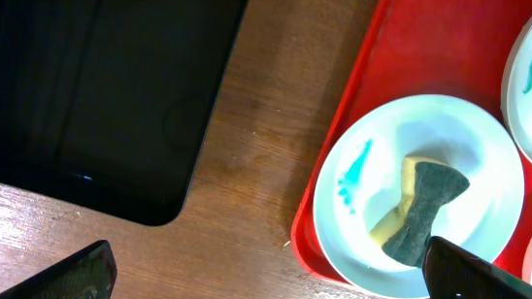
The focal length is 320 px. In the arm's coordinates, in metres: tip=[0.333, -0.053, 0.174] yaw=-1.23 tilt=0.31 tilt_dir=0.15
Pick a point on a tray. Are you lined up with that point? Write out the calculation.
Tray: pixel (368, 96)
Where the gripper would land: (256, 152)
Offset right in the image ≈ 0.096 m
Offset up in the image ≈ 0.050 m
Image right, in the arm's axes = (cos(yaw), sin(yaw)) = (cos(-1.23), sin(-1.23)) = (0.334, -0.942)
Image up, in the arm's axes = (-sin(yaw), cos(yaw)) = (0.942, 0.334)
Move = offset right * image right + offset up * image up = 0.096 * (0.334, -0.942) + 0.050 * (0.942, 0.334) = (0.079, -0.074) m
Target = tip + move = (0.333, -0.053) + (0.079, -0.074) = (0.412, -0.127) m
Length of the move = sqrt(0.079^2 + (-0.074)^2) = 0.108 m
Lined up (within 0.02 m)? 0.108 >= 0.02, so no
